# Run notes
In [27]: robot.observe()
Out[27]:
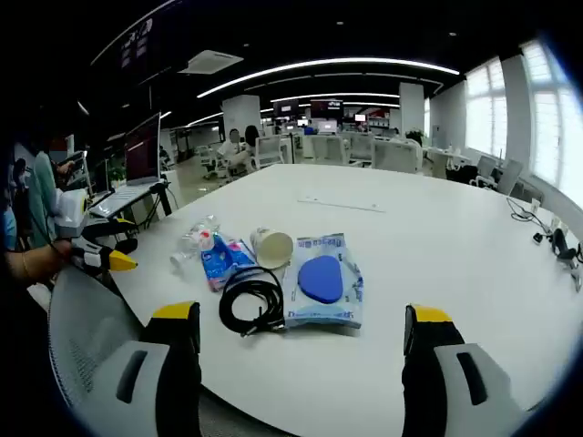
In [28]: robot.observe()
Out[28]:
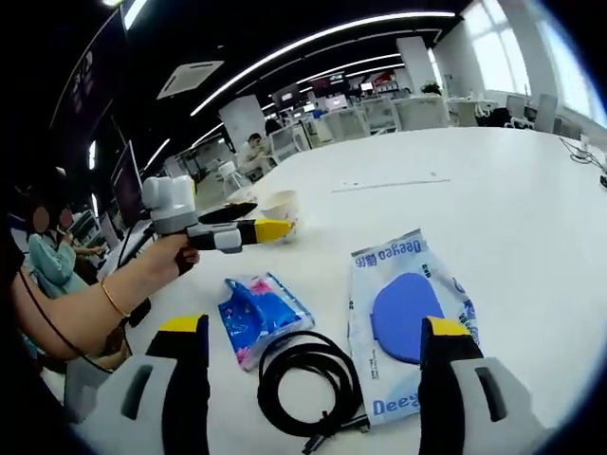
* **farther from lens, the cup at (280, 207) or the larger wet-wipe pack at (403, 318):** The cup
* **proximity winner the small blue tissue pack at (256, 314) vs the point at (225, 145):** The small blue tissue pack at (256, 314)
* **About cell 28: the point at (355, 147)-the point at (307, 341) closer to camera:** The point at (307, 341)
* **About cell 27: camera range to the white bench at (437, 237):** 0.40 meters
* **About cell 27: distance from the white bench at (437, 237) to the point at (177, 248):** 0.68 meters
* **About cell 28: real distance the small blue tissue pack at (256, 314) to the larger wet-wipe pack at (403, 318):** 0.17 meters
